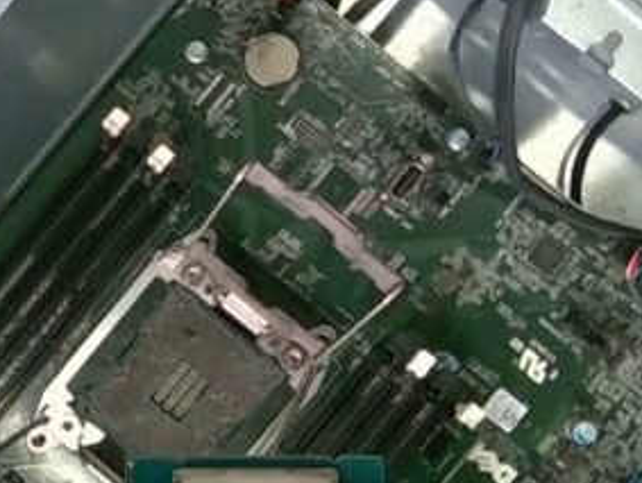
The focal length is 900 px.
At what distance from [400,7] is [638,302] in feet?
0.458

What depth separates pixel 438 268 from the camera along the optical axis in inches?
13.19

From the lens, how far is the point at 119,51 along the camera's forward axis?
0.314 metres

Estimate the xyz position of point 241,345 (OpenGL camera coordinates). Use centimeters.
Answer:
(-2.9, -3.7, -32.2)

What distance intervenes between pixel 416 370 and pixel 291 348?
0.043 meters

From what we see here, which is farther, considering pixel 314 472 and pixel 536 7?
pixel 536 7

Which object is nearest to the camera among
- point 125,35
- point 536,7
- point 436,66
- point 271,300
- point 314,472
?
point 314,472

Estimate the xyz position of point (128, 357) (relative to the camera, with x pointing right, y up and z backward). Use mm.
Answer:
(-69, -42, -319)

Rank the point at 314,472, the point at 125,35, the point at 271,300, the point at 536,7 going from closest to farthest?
1. the point at 314,472
2. the point at 536,7
3. the point at 125,35
4. the point at 271,300

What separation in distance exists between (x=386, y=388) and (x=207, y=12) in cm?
15.2

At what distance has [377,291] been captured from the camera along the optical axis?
33.2cm

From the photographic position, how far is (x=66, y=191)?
319 mm

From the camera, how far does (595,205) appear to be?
1.166 feet

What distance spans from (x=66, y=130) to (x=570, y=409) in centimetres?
20.8

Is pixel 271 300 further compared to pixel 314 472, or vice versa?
pixel 271 300

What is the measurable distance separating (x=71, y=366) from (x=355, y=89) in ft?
0.474

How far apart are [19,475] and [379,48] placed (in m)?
0.203

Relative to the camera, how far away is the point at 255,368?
1.058ft

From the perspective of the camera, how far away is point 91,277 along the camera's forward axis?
32.0 centimetres

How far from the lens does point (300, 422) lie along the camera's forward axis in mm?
326

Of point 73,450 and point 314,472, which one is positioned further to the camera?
point 73,450

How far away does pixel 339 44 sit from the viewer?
0.334 metres

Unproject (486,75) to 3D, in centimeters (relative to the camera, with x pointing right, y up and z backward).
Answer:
(6.2, 6.3, -35.3)
